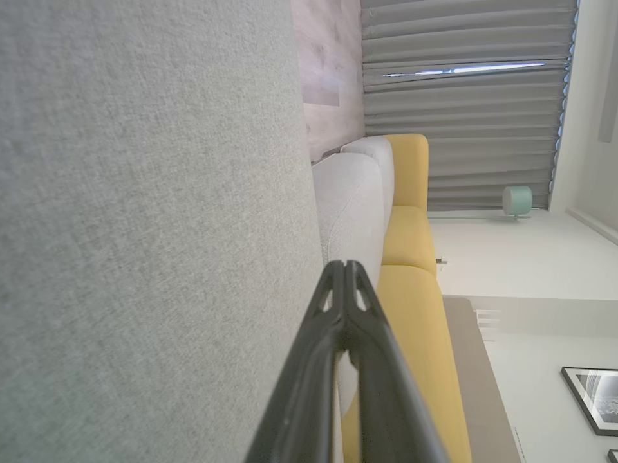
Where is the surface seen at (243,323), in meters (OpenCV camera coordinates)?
(-0.042, 0.060, 0.208)

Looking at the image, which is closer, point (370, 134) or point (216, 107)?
point (216, 107)

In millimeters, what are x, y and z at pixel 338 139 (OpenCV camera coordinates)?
(210, -633, 2191)

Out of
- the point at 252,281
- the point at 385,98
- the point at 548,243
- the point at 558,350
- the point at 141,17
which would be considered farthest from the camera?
the point at 385,98

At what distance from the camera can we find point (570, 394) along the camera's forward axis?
1427mm

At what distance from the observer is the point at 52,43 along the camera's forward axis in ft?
0.352

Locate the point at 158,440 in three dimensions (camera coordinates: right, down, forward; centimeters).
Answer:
(-6.9, 9.5, 14.3)

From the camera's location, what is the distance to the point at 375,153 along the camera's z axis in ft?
5.788

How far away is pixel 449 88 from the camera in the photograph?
3.177 meters

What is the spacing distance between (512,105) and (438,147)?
826mm

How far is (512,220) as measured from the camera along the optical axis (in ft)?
10.156

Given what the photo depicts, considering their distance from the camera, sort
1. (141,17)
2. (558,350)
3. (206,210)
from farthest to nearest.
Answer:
(558,350)
(206,210)
(141,17)

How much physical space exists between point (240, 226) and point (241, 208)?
1.1 cm

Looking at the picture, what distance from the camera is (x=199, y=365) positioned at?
0.556 ft

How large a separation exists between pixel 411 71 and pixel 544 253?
7.266 ft

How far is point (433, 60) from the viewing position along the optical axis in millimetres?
3135

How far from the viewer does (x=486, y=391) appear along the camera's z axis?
1231mm

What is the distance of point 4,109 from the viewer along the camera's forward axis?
0.312 feet

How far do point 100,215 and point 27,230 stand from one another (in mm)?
24

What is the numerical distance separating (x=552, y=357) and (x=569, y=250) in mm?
1131

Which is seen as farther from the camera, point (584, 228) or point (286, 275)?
point (584, 228)

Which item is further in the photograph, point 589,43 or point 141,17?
point 589,43

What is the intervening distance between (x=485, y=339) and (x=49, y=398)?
7.312 ft
